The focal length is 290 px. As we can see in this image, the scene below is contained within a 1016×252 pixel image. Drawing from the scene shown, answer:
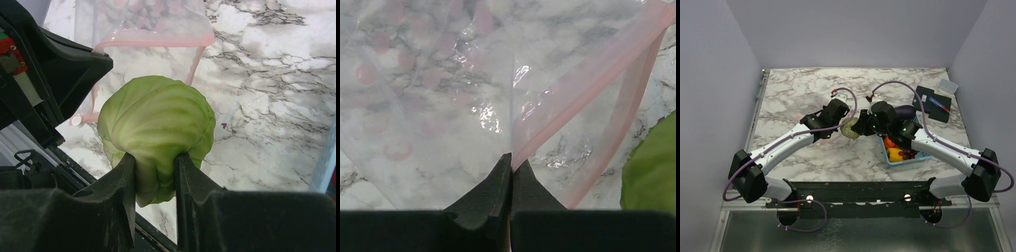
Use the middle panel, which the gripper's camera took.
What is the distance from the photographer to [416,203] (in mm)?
344

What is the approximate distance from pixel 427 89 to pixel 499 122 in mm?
92

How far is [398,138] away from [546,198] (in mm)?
291

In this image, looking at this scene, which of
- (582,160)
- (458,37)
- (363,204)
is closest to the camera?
(582,160)

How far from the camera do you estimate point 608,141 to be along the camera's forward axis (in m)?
0.279

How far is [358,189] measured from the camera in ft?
1.195

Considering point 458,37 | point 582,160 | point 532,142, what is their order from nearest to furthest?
point 532,142 → point 582,160 → point 458,37

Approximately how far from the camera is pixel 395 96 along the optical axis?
341 mm

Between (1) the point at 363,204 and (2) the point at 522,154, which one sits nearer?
(2) the point at 522,154

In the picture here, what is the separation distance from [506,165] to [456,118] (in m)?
0.207

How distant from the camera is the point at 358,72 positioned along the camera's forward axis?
1.158 feet

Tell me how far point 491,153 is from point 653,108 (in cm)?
17.0

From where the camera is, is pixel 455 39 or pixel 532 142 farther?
pixel 455 39

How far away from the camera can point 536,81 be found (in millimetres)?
297

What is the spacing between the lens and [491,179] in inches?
4.24

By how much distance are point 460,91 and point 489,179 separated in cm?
22.4

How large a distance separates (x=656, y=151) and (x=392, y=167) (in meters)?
0.313

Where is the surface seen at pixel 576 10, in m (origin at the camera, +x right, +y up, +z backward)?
(0.068, 0.114, -0.281)

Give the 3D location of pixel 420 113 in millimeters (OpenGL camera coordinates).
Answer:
(-98, 14, -334)

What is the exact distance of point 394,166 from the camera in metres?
0.348

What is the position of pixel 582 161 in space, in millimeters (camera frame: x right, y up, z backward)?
(75, -36, -289)

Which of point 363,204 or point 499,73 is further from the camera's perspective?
point 363,204

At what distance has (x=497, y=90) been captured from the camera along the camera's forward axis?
1.012 feet
